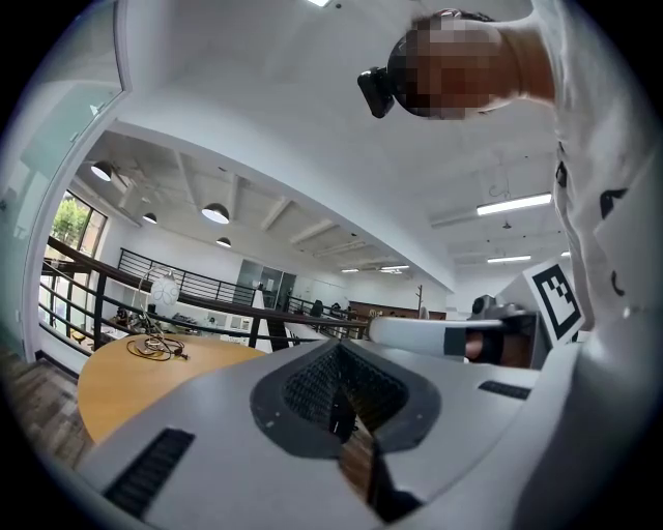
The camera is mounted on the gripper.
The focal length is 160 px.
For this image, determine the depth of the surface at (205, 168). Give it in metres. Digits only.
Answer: 2.75
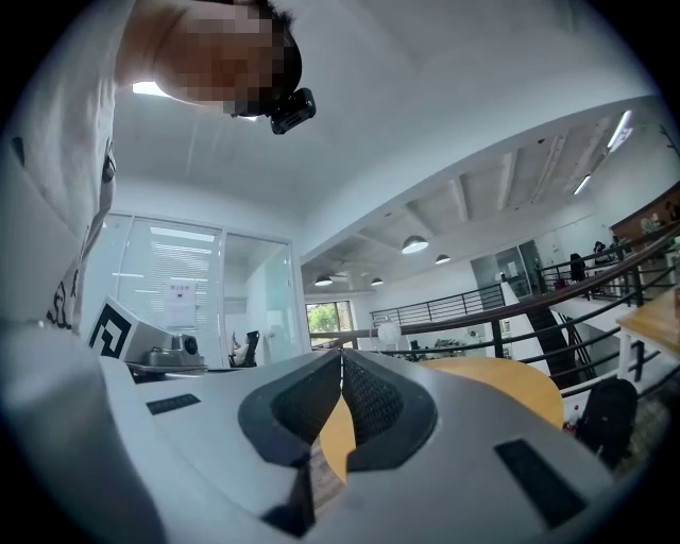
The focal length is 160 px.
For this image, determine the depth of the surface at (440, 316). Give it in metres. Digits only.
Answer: 5.15
